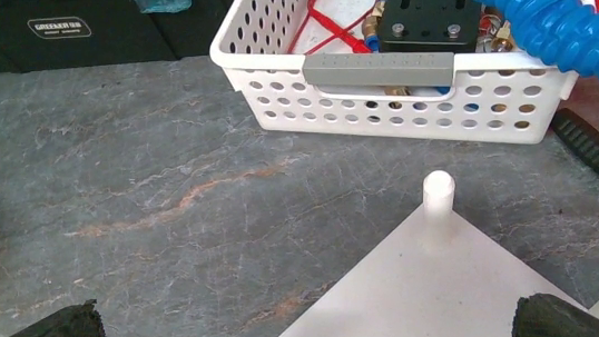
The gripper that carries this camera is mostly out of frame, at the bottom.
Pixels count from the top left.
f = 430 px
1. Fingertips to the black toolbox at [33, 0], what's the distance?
37.9 cm
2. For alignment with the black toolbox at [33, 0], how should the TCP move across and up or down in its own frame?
left: 22.0 cm, then up: 4.1 cm
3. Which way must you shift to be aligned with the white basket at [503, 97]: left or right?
right
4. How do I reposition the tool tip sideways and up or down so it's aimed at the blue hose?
right: 10.8 cm, then up: 4.5 cm
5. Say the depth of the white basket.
23.5 cm
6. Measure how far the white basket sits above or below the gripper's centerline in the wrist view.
up: 0.4 cm
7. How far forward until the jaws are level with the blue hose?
11.9 cm
